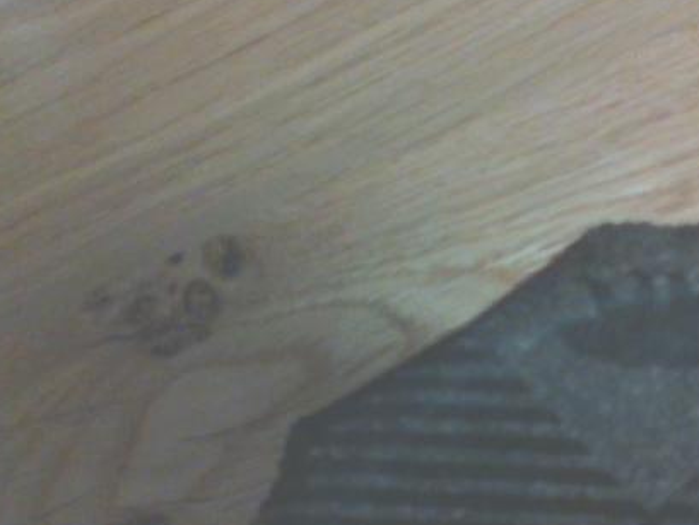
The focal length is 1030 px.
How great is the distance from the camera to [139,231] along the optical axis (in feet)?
0.61

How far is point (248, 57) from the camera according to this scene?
194 millimetres

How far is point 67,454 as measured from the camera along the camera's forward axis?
17.4 cm

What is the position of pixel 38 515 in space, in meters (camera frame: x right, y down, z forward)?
(-0.050, 0.041, 0.171)

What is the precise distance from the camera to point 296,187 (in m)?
0.19

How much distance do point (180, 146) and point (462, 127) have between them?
0.168 feet

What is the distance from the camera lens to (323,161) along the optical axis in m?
0.19

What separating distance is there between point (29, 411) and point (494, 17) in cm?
10.9

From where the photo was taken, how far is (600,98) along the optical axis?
0.612 ft

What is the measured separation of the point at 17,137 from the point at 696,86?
0.12 m

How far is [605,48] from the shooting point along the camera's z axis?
0.19 meters

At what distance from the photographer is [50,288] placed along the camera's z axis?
0.602 ft

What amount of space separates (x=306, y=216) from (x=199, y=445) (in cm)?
4.4

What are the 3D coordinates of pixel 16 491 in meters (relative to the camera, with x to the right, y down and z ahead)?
(-0.054, 0.038, 0.173)

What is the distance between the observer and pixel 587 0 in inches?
7.60

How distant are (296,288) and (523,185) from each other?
44 mm

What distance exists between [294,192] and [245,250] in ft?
0.04

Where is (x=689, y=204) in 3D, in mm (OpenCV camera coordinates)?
(59, -10, 179)
